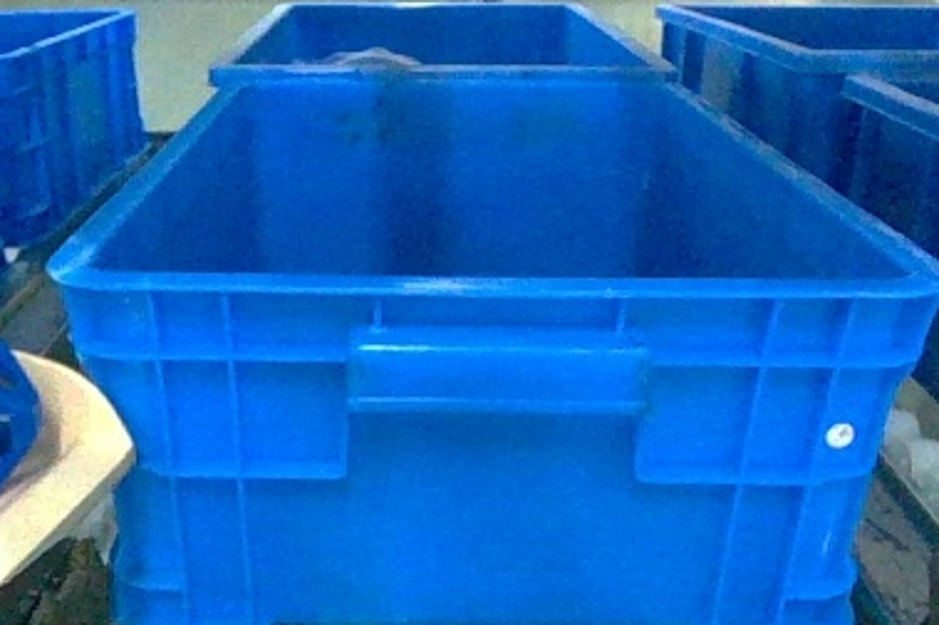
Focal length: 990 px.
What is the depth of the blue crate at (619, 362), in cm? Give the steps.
Actual size: about 29.6 cm
Edge pixels: (79, 355), (914, 366)
Size in the image = sqrt((914 - 79)^2 + (366 - 355)^2) = 835 px
Distance = focal length * actual size / size in the image = 990 * 29.6 / 835 = 35.1 cm
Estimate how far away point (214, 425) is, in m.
0.362
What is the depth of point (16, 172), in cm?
82.7
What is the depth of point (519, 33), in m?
1.069
